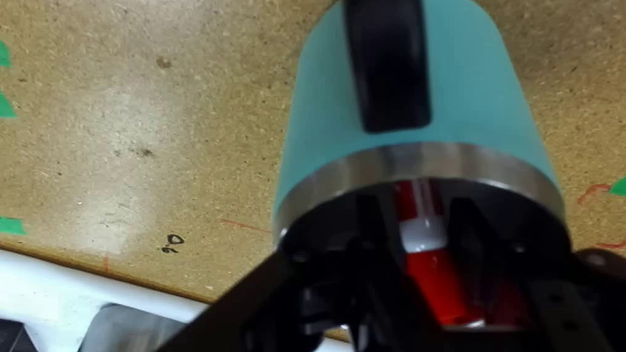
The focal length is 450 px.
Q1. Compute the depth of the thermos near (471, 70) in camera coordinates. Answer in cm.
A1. about 14.8 centimetres

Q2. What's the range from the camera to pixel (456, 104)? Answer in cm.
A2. about 13.5 centimetres

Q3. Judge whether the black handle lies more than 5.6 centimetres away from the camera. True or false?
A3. true

